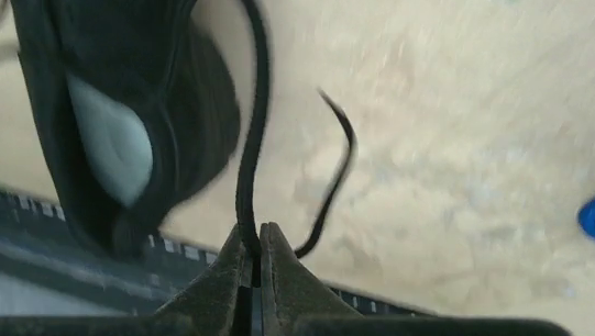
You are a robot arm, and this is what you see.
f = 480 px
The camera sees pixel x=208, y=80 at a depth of 25 cm.
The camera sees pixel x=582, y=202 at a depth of 30 cm.
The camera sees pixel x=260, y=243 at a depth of 12 cm.
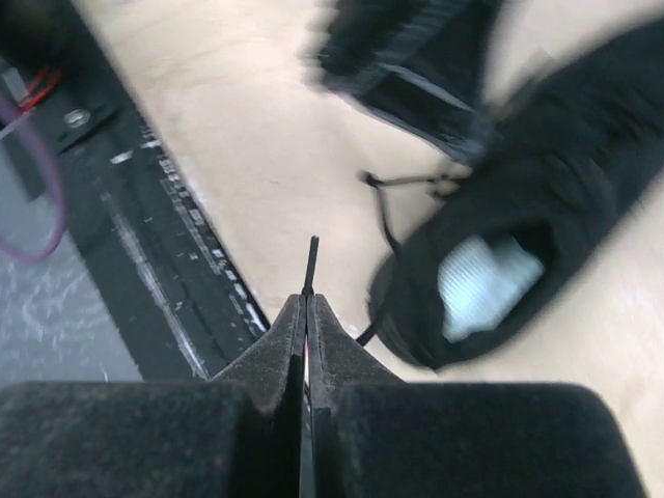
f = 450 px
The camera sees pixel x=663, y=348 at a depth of 31 cm.
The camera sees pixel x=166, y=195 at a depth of 37 cm.
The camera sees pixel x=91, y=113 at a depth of 38 cm.
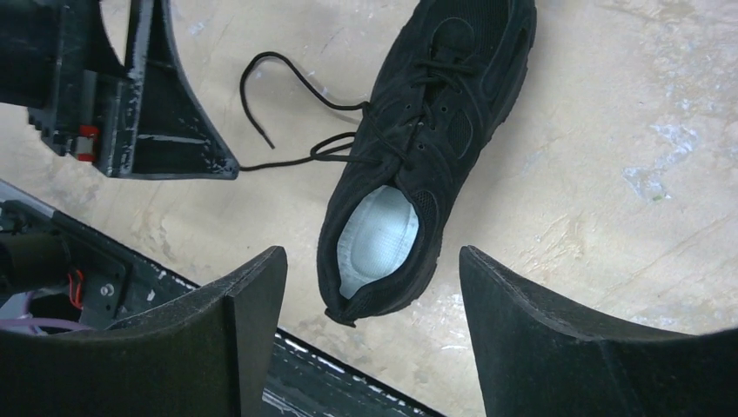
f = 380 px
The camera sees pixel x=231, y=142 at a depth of 37 cm.
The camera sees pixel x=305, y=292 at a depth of 36 cm.
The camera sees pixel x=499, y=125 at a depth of 28 cm.
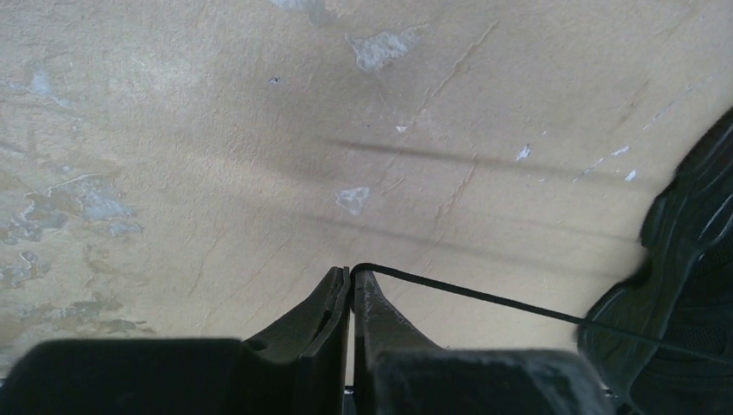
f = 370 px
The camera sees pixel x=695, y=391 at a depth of 21 cm.
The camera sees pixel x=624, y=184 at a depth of 20 cm.
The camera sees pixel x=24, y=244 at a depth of 17 cm.
